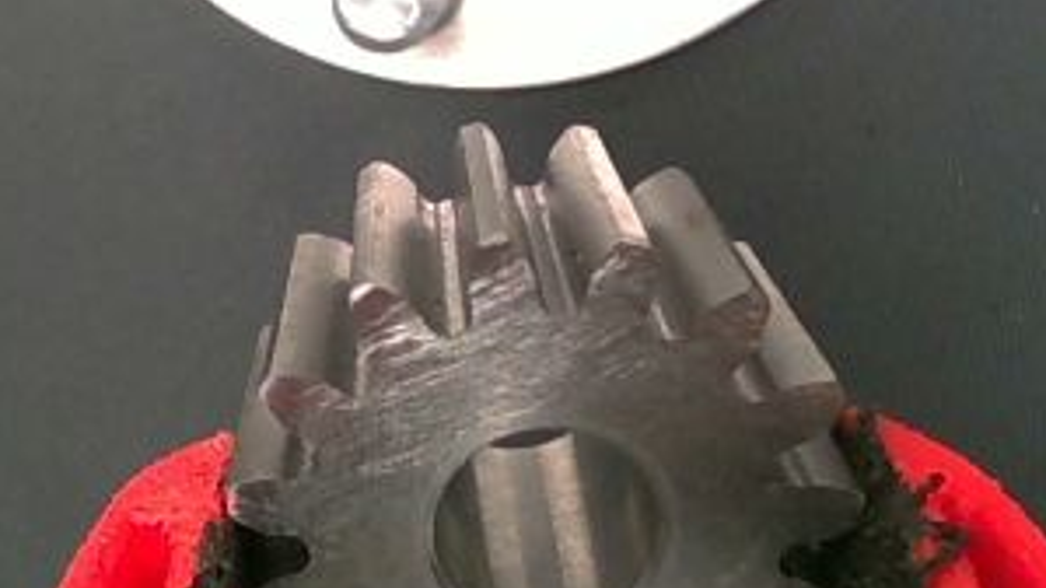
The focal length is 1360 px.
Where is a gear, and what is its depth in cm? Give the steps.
Location: (568, 540)
Edges: (251, 381), (834, 532)
Apparent size = √((834 − 251)² + (532 − 381)²) = 602 px
Actual size ≈ 3.8 cm
Distance from the camera = focal length × actual size ÷ apparent size = 1360 × 3.8 ÷ 602 = 8.6 cm
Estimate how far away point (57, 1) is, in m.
0.209
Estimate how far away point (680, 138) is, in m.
0.203
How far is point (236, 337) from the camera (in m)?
0.218
